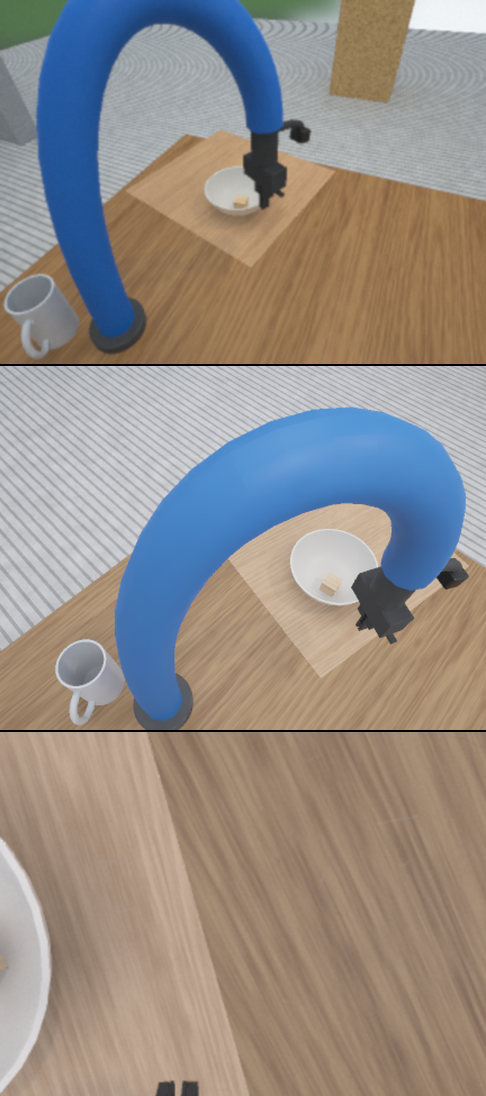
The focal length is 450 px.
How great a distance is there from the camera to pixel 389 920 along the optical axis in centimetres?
23.3

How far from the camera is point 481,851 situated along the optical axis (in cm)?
23.2

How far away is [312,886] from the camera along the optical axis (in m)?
0.229

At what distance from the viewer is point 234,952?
9.06 inches

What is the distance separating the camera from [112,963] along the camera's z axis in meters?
0.226

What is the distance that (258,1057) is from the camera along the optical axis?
23.7 cm

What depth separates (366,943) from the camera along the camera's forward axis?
0.767 ft
